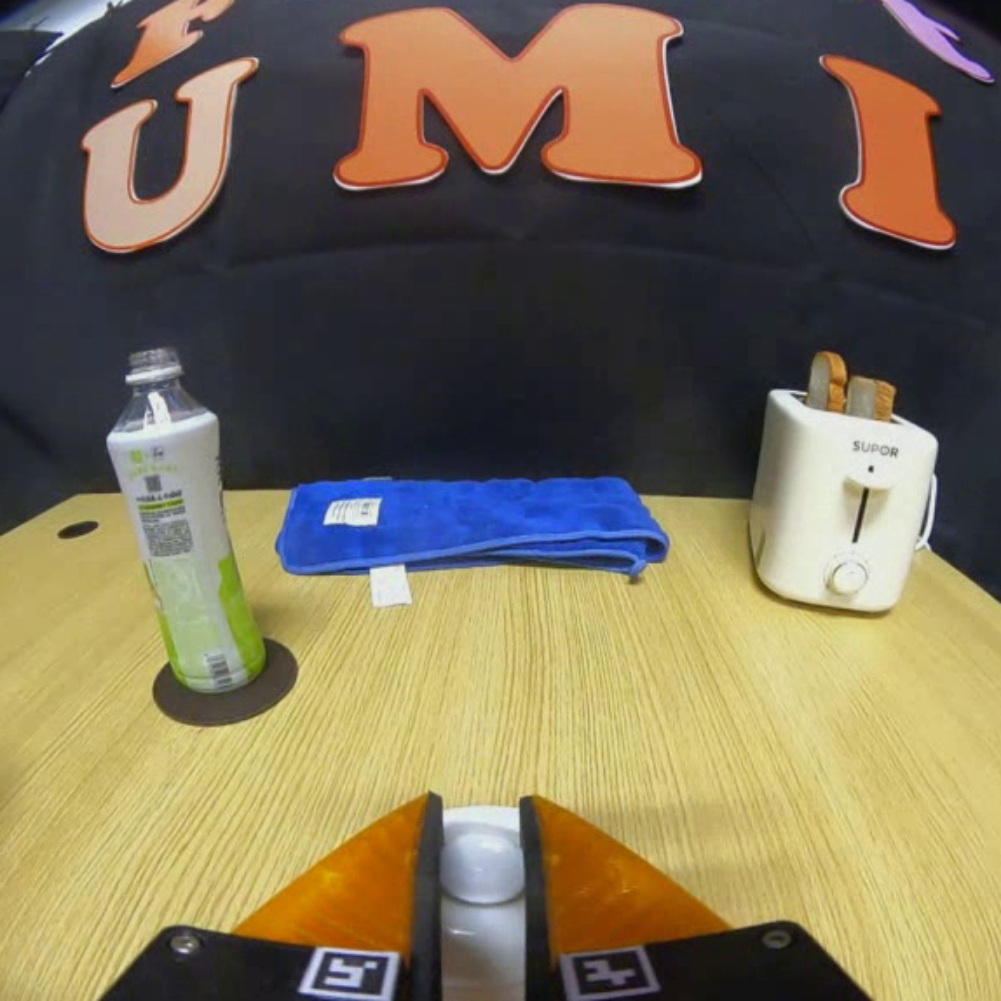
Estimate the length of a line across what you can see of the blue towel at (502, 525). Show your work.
Actual size ≈ 36.0 cm
Endpoints: (283, 524), (660, 527)
Size in the image = √((660 − 283)² + (527 − 524)²) = 377 px
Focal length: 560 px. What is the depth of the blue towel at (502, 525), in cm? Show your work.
Depth = focal length × actual size / size in the image = 560 × 36.0 / 377 = 53.5 cm
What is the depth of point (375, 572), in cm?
47.2
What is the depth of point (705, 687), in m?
0.321
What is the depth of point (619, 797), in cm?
23.9
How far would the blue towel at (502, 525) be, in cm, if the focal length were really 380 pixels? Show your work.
Depth = focal length × actual size / size in the image = 380 × 36.0 / 377 = 36.3 cm
